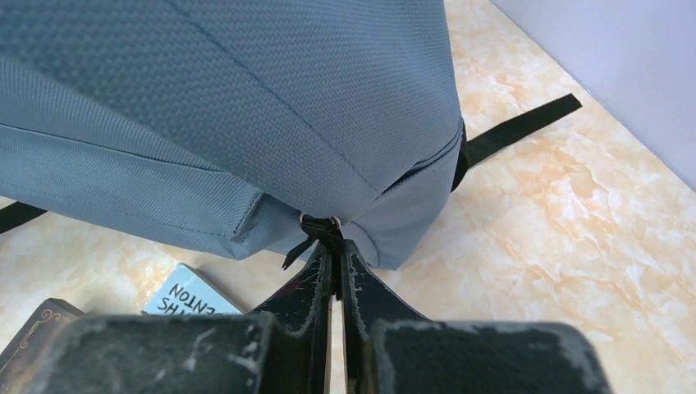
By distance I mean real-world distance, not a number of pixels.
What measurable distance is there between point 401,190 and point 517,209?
226 millimetres

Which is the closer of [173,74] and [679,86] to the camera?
[173,74]

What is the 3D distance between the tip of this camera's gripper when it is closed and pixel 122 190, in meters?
0.106

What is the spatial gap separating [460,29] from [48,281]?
529 millimetres

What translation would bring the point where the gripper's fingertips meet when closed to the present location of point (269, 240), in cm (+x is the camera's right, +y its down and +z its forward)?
(-3.1, -0.2, 0.7)

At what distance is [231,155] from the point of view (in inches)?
3.15

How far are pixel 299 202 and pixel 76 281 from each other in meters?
0.355

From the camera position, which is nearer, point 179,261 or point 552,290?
point 552,290

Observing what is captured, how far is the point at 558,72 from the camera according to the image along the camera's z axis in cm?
39.6

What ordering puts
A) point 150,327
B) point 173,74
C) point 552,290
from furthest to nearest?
point 552,290
point 173,74
point 150,327

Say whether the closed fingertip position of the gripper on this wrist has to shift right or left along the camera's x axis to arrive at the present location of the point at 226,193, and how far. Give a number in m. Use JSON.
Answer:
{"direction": "left", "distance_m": 0.043}

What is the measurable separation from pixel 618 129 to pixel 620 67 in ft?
0.199

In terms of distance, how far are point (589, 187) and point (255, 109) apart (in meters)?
0.361

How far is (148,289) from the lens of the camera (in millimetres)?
331

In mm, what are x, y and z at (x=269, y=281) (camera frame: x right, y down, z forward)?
(-72, 75, 326)

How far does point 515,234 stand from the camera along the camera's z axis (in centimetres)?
32.4

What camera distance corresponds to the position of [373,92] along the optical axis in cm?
10.1

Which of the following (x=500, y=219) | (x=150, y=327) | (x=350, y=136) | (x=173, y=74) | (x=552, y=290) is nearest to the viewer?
(x=150, y=327)

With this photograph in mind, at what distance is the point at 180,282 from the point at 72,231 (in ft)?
0.510

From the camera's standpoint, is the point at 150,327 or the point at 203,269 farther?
the point at 203,269

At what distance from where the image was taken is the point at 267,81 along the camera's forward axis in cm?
7.7

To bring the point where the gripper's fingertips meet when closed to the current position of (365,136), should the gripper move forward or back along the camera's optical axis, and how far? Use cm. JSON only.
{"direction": "back", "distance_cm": 4.3}

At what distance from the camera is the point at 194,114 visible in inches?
2.78

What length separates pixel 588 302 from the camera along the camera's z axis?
0.295 meters

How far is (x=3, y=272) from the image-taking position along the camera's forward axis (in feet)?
1.149

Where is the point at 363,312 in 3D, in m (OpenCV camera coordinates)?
(0.003, 0.025, 0.078)

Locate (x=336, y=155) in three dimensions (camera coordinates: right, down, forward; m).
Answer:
(-0.003, -0.012, 0.100)
